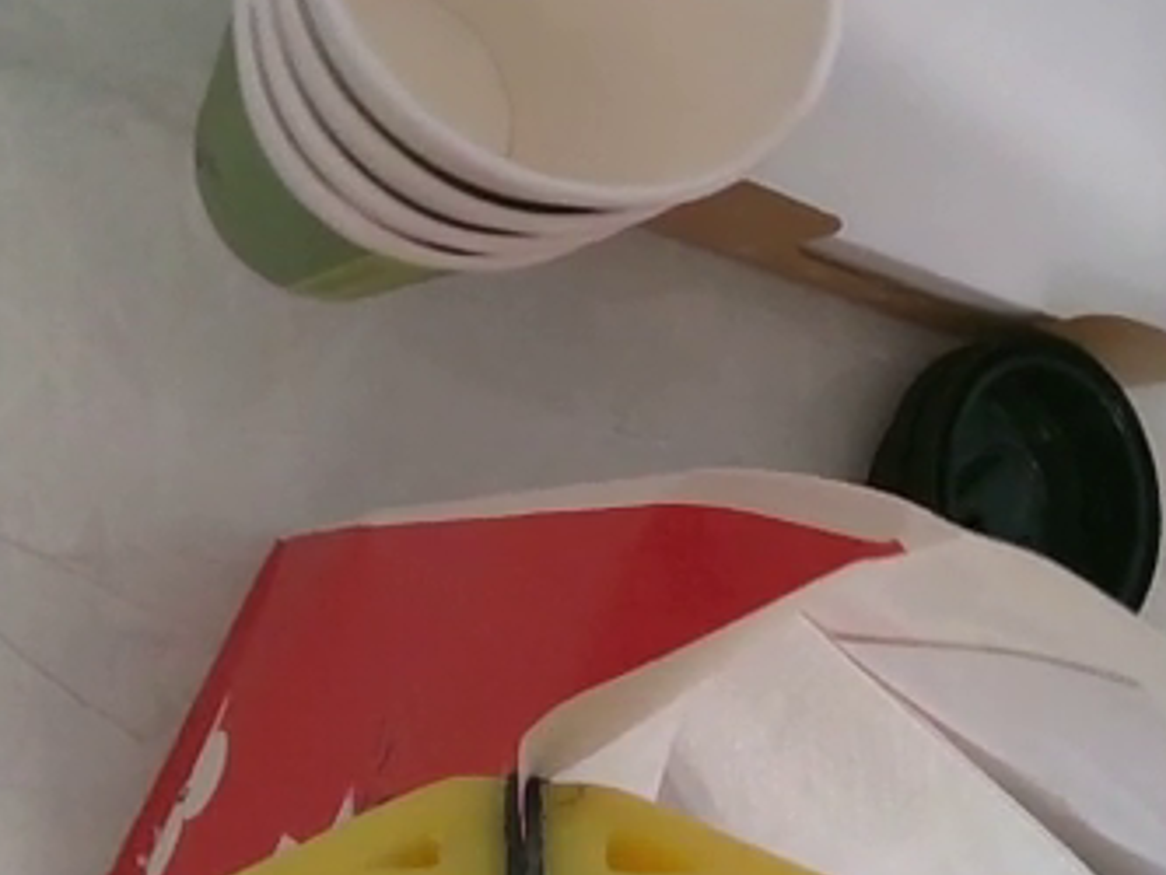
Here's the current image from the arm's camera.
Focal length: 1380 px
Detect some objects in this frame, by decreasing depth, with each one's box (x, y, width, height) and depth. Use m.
- black plastic lid: [868, 332, 294, 277], 0.395 m
- green plastic container: [193, 42, 241, 259], 0.280 m

